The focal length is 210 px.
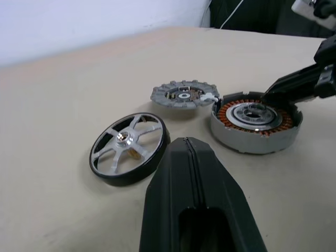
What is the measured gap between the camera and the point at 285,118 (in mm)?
207

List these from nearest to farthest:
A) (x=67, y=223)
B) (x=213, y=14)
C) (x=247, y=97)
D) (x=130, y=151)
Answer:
(x=67, y=223), (x=130, y=151), (x=247, y=97), (x=213, y=14)

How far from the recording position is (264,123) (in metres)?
0.205

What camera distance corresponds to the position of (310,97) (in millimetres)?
196

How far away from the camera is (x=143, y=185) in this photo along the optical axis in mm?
184

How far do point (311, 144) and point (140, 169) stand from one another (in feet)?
0.562

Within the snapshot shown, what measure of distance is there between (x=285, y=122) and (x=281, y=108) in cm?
2.6

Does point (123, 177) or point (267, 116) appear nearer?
point (123, 177)

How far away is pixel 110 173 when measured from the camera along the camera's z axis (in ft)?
0.590

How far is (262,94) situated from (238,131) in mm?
86

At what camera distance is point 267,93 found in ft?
0.747

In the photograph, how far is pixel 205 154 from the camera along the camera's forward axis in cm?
7.4

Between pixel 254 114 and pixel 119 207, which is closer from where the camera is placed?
pixel 119 207

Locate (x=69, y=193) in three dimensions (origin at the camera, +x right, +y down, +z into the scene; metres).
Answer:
(-0.086, 0.059, 0.183)

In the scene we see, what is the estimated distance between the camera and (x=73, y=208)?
0.170m

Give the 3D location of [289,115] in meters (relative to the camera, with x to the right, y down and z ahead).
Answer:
(0.125, -0.011, 0.211)

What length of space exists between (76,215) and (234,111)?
18.1 centimetres

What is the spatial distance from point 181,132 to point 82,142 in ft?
0.375

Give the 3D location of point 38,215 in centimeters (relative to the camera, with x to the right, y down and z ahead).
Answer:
(-10.5, 7.2, 16.7)

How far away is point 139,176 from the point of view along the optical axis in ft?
0.581

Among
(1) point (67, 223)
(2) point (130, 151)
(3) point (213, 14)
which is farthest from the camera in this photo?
(3) point (213, 14)

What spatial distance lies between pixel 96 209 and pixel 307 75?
0.724ft

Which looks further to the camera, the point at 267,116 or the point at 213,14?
the point at 213,14
